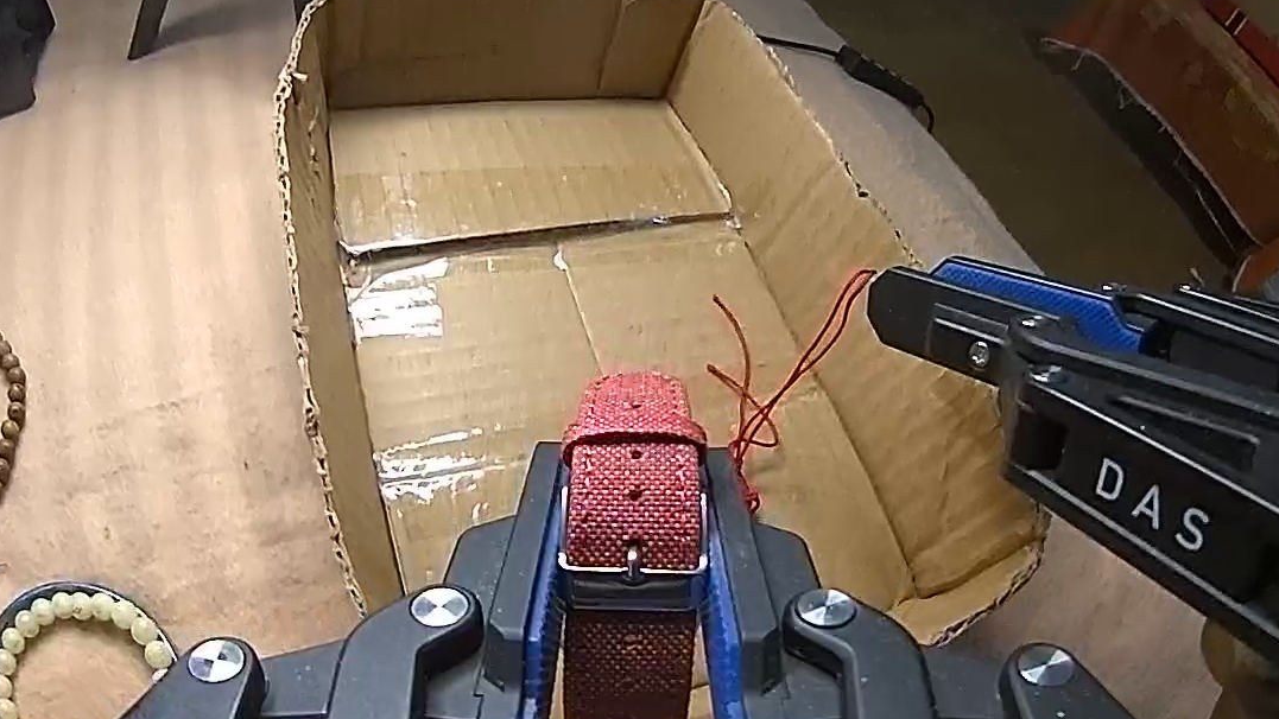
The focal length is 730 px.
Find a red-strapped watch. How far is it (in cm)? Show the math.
Position in the image: (633, 559)
Endpoints: (559, 556), (706, 556)
Apparent size = 706 - 559 = 147 px
True size ≈ 1.9 cm
Distance from the camera = focal length × true size / apparent size = 730 × 1.9 / 147 = 9.4 cm
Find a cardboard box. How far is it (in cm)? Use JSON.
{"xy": [527, 173], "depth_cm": 27.8}
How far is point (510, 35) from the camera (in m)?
0.285
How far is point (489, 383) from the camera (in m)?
0.223
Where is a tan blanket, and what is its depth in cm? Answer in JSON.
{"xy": [112, 222], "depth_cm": 22.3}
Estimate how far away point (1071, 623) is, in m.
0.226
